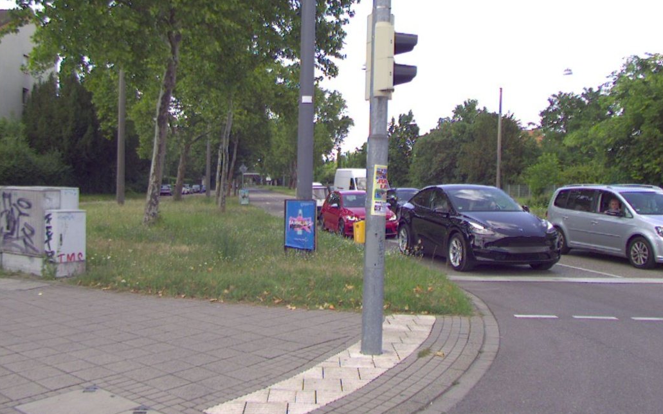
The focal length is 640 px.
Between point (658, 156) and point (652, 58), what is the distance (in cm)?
536

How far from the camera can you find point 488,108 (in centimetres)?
7174

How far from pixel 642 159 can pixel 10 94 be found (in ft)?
148

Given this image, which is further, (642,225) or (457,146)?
(457,146)

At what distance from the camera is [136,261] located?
10.7 m

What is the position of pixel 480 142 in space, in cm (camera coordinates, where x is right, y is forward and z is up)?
(1495, 6647, 634)

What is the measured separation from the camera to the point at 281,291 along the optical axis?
28.1ft

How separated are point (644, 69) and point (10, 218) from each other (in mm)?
37148

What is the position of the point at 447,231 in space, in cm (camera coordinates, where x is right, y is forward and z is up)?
(227, 1288, -45)

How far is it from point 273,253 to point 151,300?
4.97 metres

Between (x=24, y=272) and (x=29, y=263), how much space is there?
0.57 ft

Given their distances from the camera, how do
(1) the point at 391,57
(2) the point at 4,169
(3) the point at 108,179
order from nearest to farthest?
1. (1) the point at 391,57
2. (2) the point at 4,169
3. (3) the point at 108,179

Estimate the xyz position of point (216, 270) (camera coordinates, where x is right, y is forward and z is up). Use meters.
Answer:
(-1.98, 10.79, -1.04)

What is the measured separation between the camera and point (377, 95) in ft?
19.1

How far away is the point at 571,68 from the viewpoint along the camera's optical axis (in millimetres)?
37647

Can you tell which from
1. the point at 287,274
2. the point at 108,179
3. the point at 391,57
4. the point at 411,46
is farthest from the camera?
the point at 108,179

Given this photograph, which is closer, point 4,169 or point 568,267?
point 568,267

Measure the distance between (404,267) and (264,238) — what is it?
566 centimetres

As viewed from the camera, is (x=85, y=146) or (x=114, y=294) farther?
(x=85, y=146)

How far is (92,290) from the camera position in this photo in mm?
8833

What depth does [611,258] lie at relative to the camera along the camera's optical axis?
1437 centimetres

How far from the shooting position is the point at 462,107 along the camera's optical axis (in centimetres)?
7641

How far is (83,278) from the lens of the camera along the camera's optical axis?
373 inches
